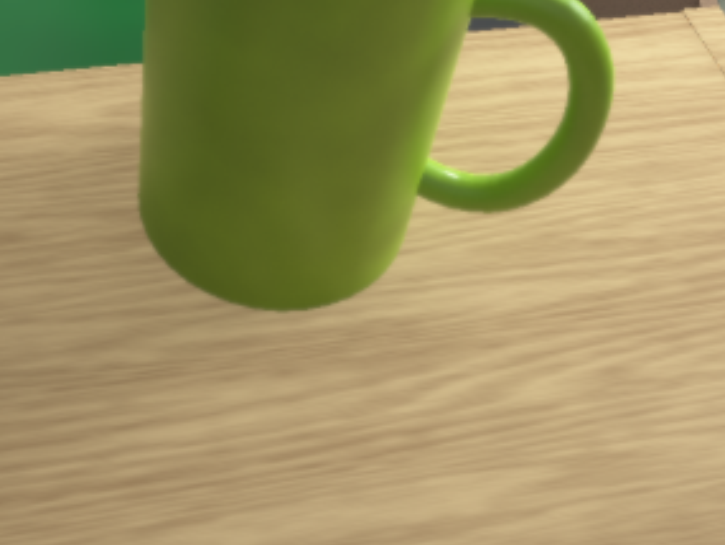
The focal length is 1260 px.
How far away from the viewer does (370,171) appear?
0.290m

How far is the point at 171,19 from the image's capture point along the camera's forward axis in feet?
0.870

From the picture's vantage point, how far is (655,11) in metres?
0.970

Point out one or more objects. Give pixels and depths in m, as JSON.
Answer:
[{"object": "mug", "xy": [319, 67], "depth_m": 0.257}]

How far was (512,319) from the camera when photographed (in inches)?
13.25

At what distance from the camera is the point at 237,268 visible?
1.026 ft

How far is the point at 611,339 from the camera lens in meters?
0.338

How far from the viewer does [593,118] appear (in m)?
0.291
